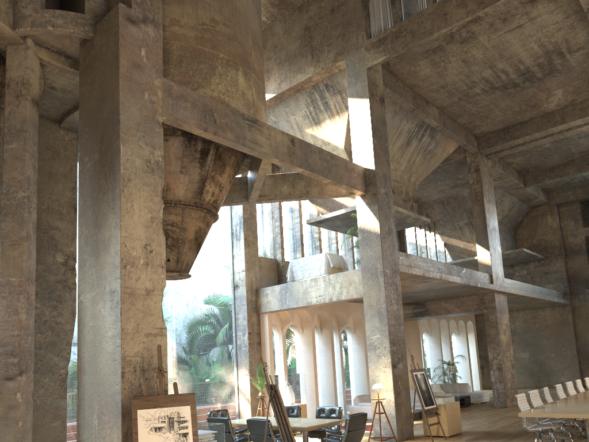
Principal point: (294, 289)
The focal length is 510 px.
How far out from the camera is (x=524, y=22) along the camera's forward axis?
11.8m

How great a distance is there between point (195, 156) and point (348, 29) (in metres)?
6.21

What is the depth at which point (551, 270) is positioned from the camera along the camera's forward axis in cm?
2443

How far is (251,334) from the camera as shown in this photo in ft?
47.5

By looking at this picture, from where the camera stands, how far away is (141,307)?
6077mm

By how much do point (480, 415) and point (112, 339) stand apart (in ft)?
39.7

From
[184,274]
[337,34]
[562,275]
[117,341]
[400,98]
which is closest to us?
[117,341]

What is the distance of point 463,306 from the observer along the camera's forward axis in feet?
58.3

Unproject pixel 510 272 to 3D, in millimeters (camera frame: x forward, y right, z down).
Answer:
(25707, 10984, -858)

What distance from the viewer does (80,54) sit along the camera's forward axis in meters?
7.11

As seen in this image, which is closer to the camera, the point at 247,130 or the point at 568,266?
the point at 247,130

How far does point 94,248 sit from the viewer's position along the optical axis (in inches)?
253

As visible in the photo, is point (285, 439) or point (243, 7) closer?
point (285, 439)

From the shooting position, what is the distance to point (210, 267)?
58.7 meters

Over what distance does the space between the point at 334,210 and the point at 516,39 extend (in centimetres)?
653

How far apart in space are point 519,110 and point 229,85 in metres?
11.0

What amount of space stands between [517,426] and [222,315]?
154 feet

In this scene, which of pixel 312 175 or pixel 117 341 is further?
pixel 312 175

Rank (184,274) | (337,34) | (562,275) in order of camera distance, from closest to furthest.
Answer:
1. (184,274)
2. (337,34)
3. (562,275)

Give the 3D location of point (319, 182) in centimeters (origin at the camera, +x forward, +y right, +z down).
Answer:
(1206, 60, -254)

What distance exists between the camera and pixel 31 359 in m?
6.55

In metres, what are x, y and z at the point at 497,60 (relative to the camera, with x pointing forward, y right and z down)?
(13.23, 5.31, -6.00)

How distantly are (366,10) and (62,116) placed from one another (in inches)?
310
